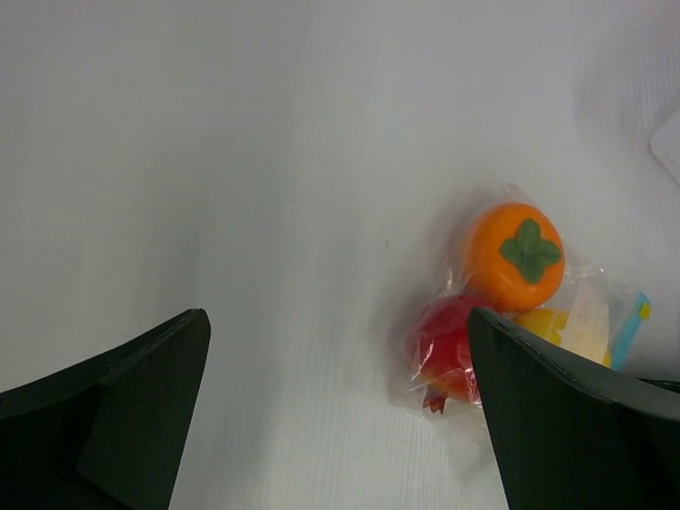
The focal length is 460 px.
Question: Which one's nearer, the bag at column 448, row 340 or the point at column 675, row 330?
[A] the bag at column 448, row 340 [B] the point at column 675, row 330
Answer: A

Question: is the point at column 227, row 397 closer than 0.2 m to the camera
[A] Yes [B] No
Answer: B

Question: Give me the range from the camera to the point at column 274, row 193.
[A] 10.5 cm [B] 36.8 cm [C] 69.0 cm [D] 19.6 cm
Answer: B

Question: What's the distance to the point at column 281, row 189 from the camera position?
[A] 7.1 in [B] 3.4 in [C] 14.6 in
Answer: C

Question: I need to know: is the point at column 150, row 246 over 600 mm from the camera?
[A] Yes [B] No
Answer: B

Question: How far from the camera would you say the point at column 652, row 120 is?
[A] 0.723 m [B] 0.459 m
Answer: B

